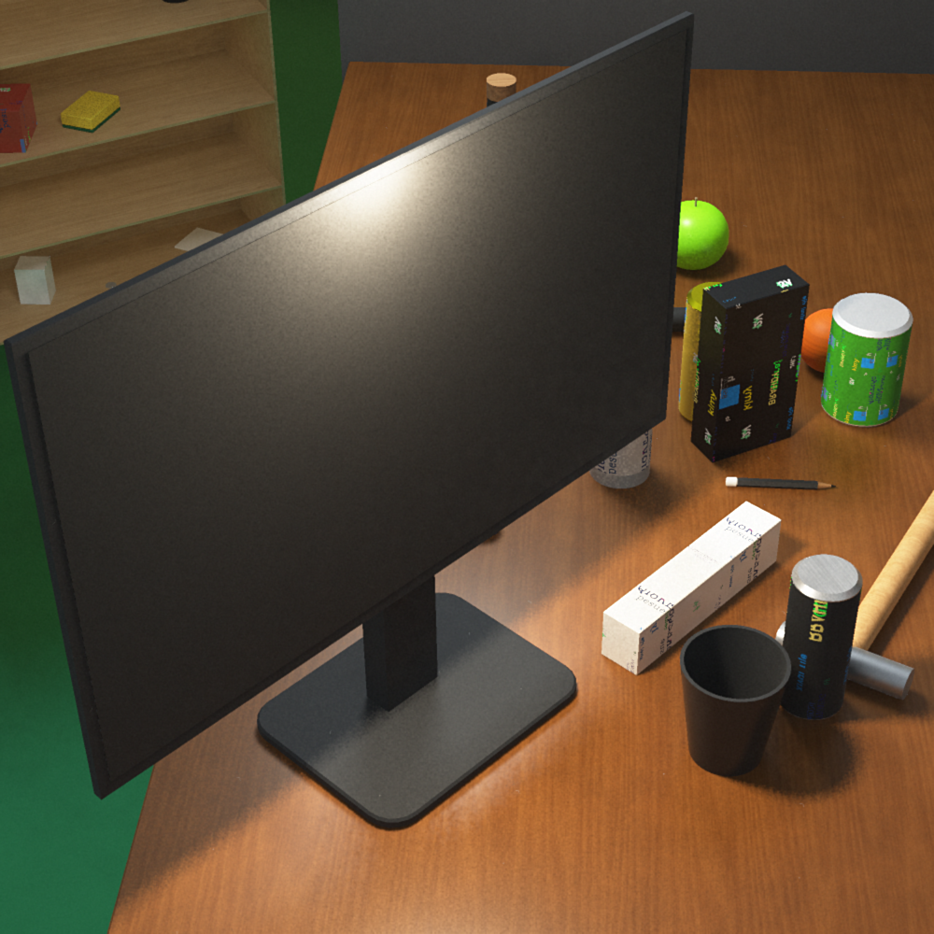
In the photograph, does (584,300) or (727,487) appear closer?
(584,300)

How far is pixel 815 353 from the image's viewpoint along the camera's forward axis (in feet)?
5.842

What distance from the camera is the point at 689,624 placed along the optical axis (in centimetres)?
151.0

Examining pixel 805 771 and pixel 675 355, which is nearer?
pixel 805 771

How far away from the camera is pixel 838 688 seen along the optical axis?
4.645 feet

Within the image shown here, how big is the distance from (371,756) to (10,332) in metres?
2.222

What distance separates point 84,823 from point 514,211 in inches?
58.73

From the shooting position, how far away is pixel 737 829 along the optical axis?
1.347 m

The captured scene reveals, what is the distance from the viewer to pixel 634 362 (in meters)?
1.457

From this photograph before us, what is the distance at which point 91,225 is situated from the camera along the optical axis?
337.6cm

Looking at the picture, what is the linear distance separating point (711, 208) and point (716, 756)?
0.752m

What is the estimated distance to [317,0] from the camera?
181.84 inches

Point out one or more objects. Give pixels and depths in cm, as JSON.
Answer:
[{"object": "box", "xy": [689, 587], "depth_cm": 148.8}]

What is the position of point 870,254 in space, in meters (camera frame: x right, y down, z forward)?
(0.443, -0.233, 1.989)

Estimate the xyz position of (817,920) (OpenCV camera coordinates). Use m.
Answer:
(0.248, 0.320, 1.281)

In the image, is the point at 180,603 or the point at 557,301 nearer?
the point at 180,603

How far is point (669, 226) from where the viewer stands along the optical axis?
140.7 centimetres

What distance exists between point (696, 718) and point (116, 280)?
2425mm
